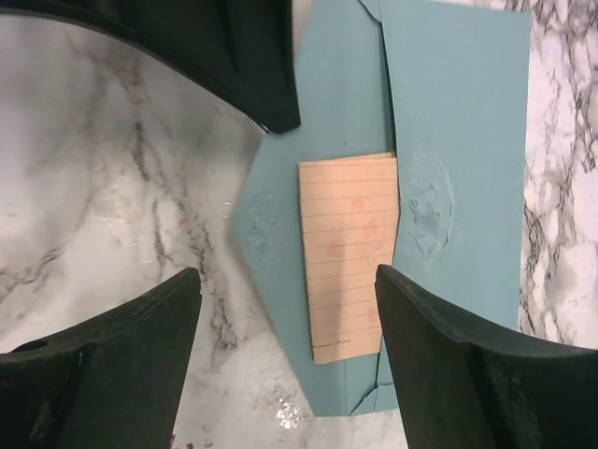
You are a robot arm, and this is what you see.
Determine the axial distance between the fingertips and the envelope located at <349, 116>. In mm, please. Around 88 mm.
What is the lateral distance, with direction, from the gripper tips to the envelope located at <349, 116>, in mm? 32 mm to the right.
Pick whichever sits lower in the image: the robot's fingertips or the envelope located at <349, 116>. The robot's fingertips.
